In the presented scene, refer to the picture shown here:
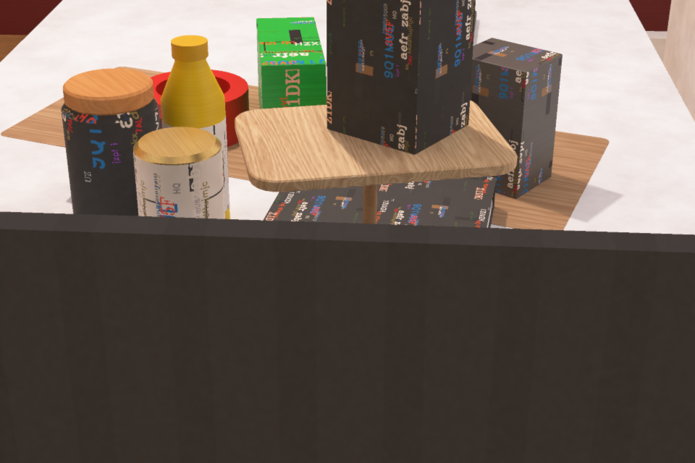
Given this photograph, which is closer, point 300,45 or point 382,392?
point 382,392

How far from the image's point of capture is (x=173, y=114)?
0.951m

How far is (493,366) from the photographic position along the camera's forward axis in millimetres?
616

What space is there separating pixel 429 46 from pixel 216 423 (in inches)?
10.71

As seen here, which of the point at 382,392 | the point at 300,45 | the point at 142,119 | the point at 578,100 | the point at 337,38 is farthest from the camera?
the point at 578,100

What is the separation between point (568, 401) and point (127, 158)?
1.422ft

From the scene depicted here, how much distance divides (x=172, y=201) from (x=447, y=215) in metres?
0.241

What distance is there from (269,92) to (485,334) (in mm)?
575

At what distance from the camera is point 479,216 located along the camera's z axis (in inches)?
37.97

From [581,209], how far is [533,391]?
45.1 centimetres

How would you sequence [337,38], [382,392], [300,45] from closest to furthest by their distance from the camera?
[382,392], [337,38], [300,45]

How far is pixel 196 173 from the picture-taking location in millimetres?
850

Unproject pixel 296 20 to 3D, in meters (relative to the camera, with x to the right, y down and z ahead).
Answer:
(-0.055, -0.227, 1.246)

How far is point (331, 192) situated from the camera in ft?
3.299

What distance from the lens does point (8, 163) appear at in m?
1.131

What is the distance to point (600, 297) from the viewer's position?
593 mm

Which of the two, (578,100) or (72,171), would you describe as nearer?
(72,171)

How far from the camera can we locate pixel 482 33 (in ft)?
4.943

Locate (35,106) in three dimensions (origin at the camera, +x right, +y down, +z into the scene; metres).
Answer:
(-0.342, -0.137, 1.266)

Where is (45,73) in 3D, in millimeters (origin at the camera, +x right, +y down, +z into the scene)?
(-356, -186, 1362)

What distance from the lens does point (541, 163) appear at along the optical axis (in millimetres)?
1080

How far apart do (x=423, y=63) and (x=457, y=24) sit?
4.2 cm
